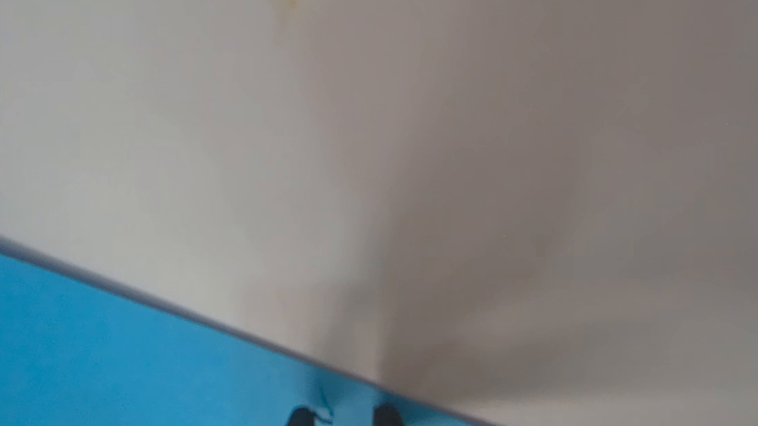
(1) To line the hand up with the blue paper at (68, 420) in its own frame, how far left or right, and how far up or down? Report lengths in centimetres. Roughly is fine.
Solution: left: 8 centimetres, down: 3 centimetres
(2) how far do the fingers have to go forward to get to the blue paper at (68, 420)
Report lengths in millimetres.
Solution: 24 millimetres
